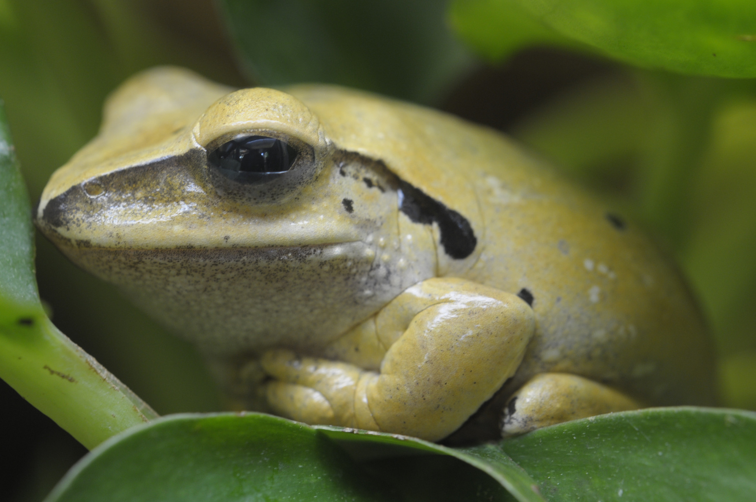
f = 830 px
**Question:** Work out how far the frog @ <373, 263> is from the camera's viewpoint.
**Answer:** 59 millimeters

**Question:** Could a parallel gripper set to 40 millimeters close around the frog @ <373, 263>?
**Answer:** yep

